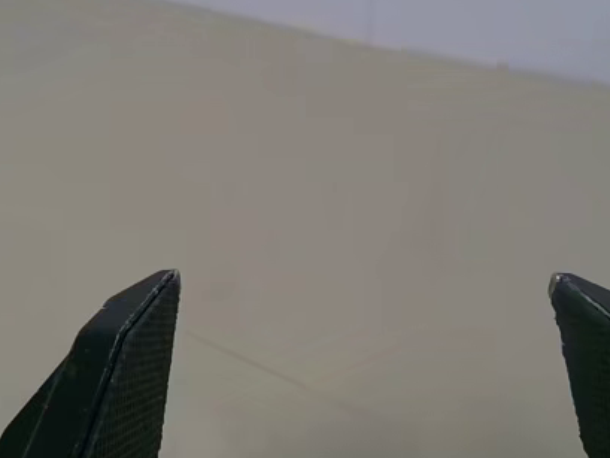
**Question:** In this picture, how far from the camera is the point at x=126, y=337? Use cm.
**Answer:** Around 7.9 cm.

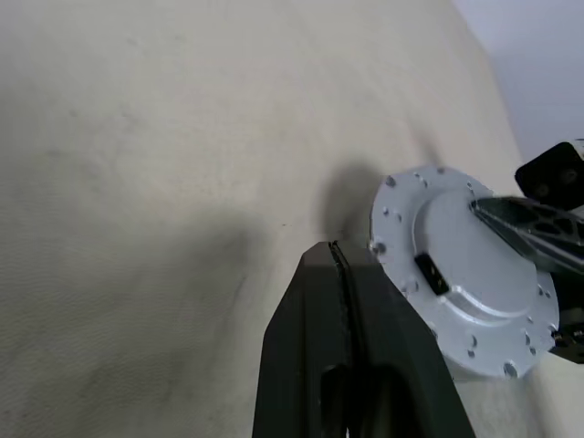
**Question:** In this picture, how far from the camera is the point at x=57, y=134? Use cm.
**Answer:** Around 10.3 cm.

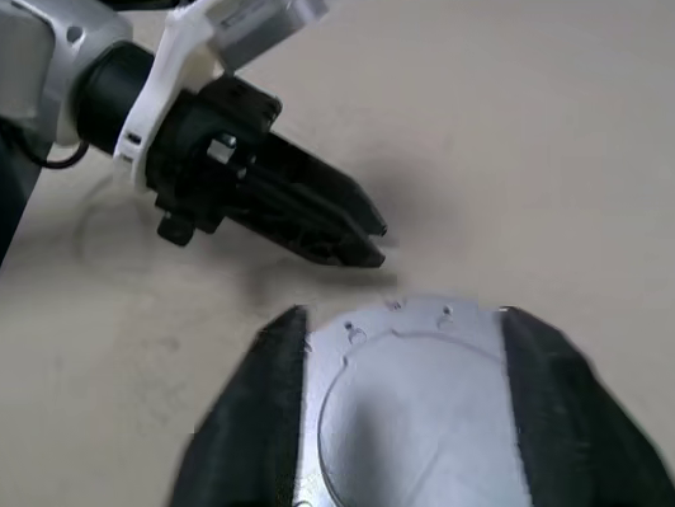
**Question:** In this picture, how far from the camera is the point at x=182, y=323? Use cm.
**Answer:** Around 21.9 cm.

